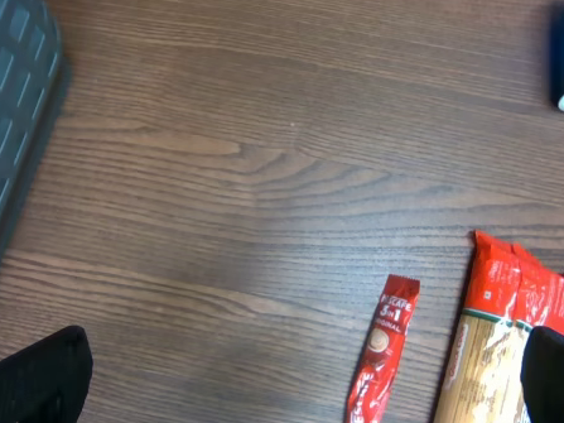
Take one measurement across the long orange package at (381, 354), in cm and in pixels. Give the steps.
Real size ≈ 2.7 cm
Endpoints: (364, 349), (399, 360)
Size in pixels = √((399 - 364)² + (360 - 349)²) = 37 px
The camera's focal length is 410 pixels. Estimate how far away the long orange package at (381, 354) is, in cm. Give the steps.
Depth = focal length × real size / size in pixels = 410 × 2.7 / 37 = 29.9 cm
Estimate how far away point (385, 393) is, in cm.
30.7
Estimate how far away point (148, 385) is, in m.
0.310
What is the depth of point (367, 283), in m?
0.334
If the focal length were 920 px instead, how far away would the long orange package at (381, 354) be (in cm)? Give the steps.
Depth = focal length × real size / size in pixels = 920 × 2.7 / 37 = 67.1 cm
